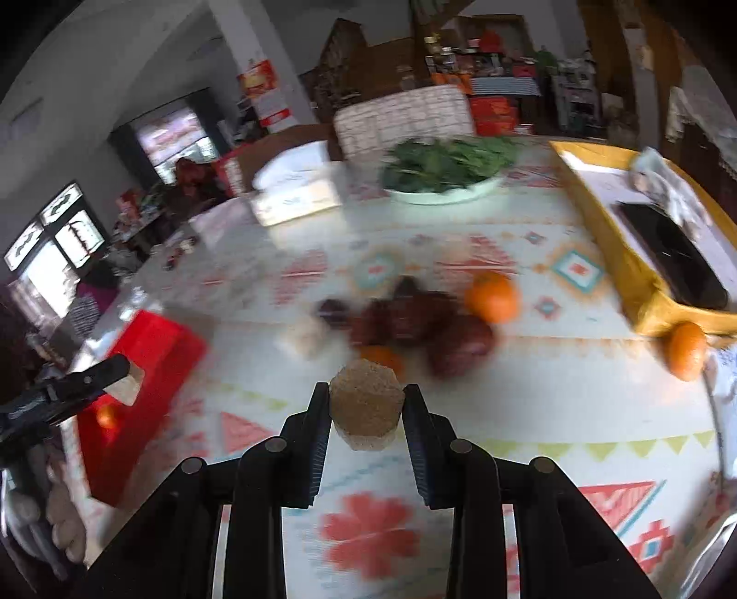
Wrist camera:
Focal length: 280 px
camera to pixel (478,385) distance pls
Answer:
0.155 meters.
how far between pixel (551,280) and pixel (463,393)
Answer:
I'd say 0.118 meters.
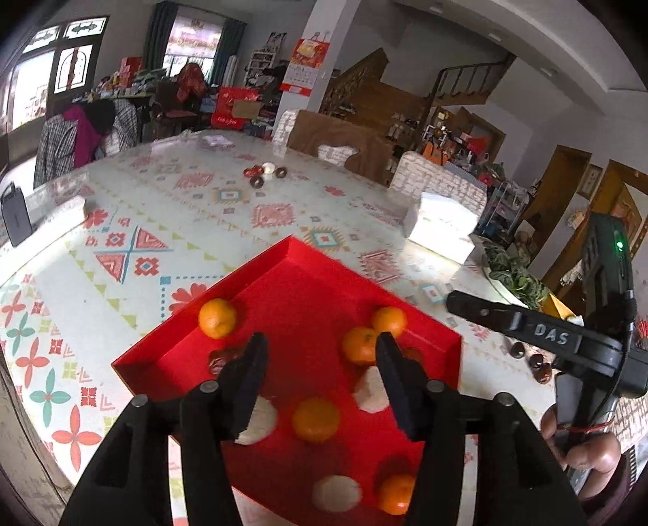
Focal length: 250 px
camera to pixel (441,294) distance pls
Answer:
0.357 meters.
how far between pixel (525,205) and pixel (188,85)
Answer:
I'd say 5.143 meters.
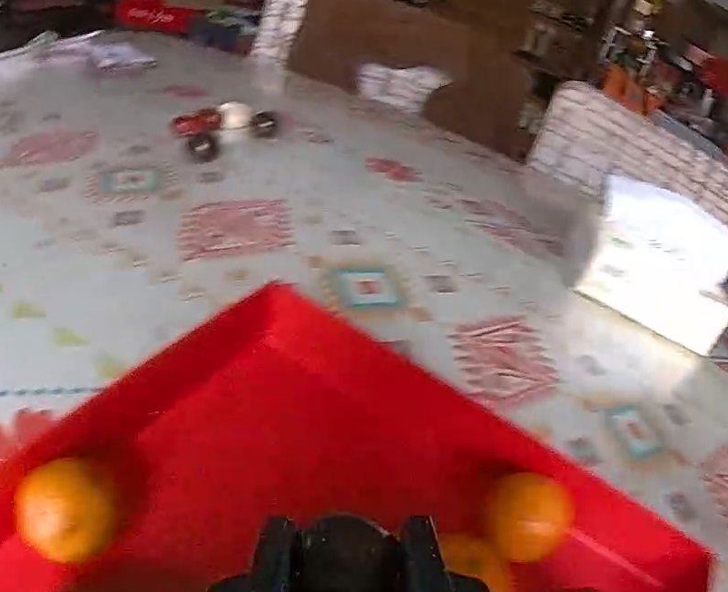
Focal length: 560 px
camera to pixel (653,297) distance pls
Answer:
0.399 meters.
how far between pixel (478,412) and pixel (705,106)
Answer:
I'd say 3.186 meters.
